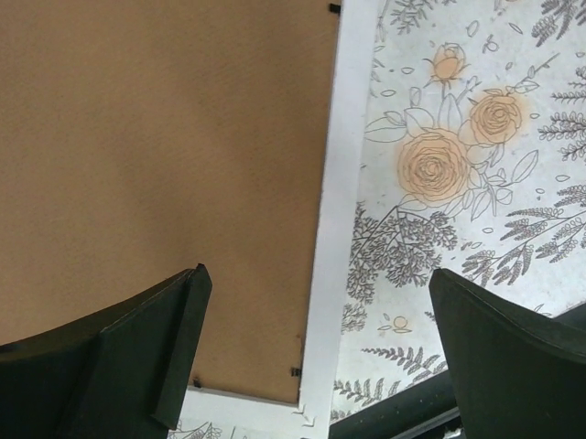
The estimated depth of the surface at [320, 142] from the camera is 8.0 in.
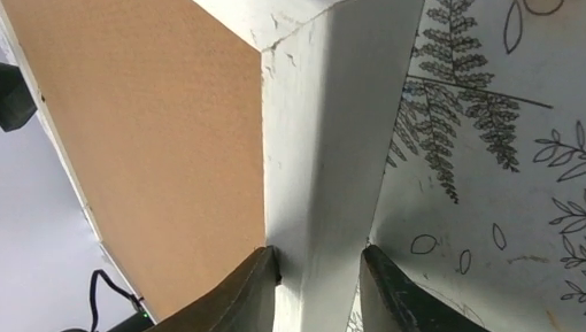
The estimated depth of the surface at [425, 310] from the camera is 3.5 in.
